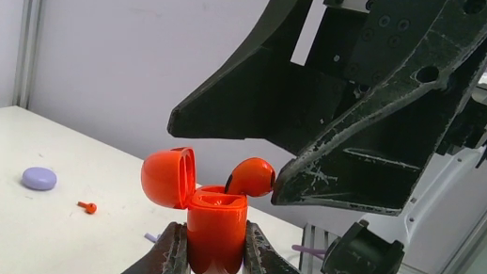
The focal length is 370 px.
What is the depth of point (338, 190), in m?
0.162
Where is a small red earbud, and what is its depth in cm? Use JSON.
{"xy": [86, 205], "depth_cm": 56.2}
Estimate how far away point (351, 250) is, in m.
0.435
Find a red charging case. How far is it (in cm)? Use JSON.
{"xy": [219, 256], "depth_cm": 12.3}
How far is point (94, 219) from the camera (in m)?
0.547
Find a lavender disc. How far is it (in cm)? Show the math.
Pixel: (39, 178)
Edge pixels: (22, 178), (56, 178)
Apparent size = 56 - 22 = 34 px
True size ~ 4.9 cm
Distance = focal length * true size / apparent size = 370 * 4.9 / 34 = 53.3 cm
